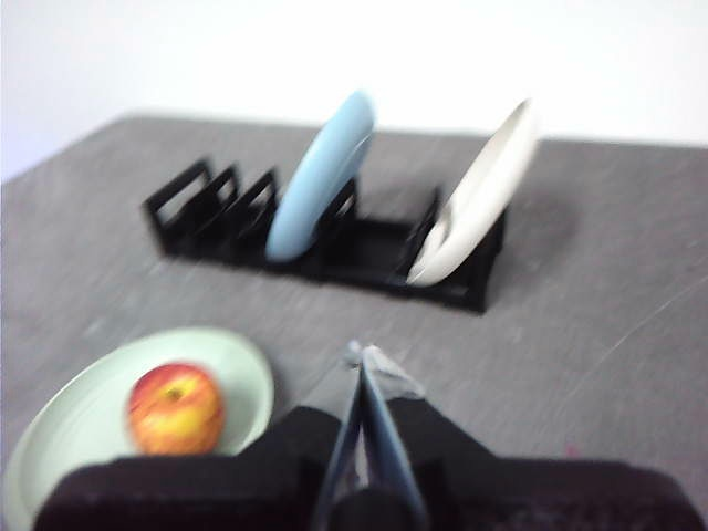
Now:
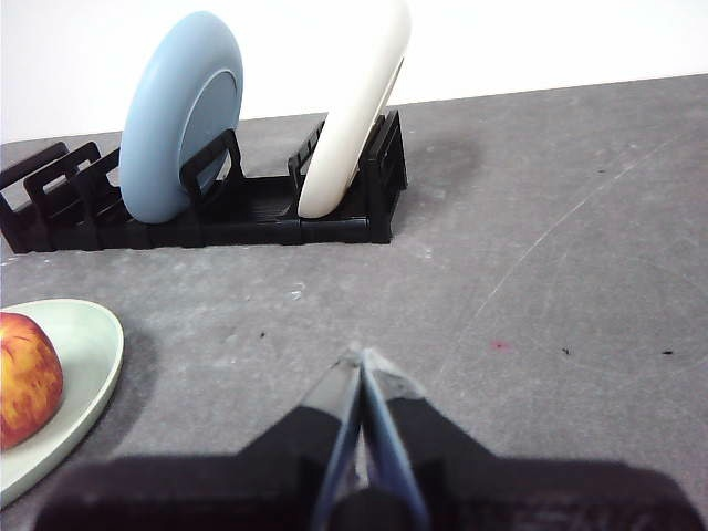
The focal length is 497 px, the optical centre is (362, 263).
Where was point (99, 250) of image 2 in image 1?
[235, 269]
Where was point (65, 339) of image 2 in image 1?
[216, 369]
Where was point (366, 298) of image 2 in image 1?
[461, 374]
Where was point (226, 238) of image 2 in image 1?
[341, 282]
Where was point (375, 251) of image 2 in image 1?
[470, 323]
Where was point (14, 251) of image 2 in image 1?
[161, 256]
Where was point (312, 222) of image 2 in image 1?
[419, 289]
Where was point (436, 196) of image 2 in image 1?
[530, 266]
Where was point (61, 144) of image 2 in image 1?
[202, 161]
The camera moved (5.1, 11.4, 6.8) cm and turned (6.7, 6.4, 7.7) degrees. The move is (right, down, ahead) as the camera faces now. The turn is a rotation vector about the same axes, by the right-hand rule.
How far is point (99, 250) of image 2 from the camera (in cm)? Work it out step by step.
In image 1: (235, 269)
Lens distortion: small
With the camera's turn undone = (235, 269) rotated by (-6.7, -6.4, -7.7) degrees = (178, 350)
Disparity in y = 350 - 250 = 100 px
Pixels from centre = 350 - 263 = 87 px
Depth = (focal length * move down - pixels from centre * move ahead) / disparity = (497 * 11.4 - 87 * 6.8) / 100 = (5665.8 - 591.6) / 100 = 5074.2 / 100 = 50.7 cm
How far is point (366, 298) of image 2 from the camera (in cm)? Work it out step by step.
In image 1: (461, 374)
Lens distortion: small
With the camera's turn undone = (461, 374) rotated by (-6.7, -6.4, -7.7) degrees = (425, 423)
Disparity in y = 423 - 298 = 125 px
Pixels from centre = 423 - 263 = 160 px
Depth = (focal length * move down - pixels from centre * move ahead) / disparity = (497 * 11.4 - 160 * 6.8) / 125 = (5665.8 - 1088) / 125 = 4577.8 / 125 = 36.6 cm
